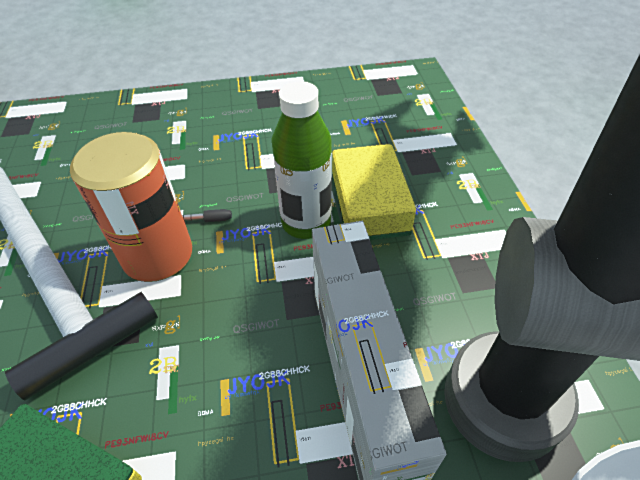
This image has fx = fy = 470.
d(the sponge at <373, 191>, the can at <133, 204>) = 21.4 cm.
the box at <372, 361> depth value = 28.1 cm.
estimated depth of the hammer at <62, 306> = 38.5 cm.
the can at <133, 204> z-depth = 35.5 cm.
